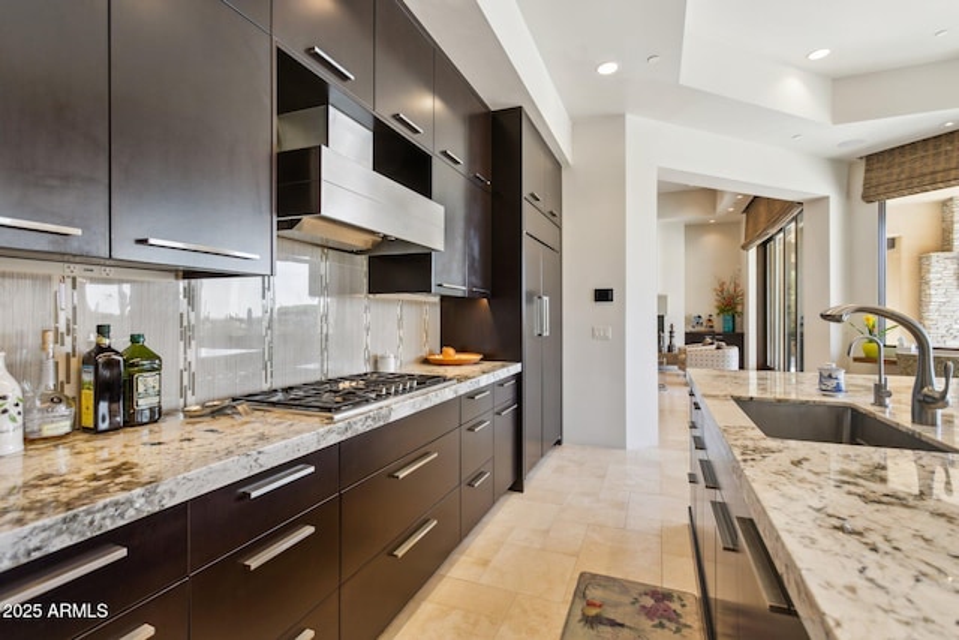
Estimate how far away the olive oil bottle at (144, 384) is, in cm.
133.9
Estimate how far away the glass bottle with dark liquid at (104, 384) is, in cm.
125.2
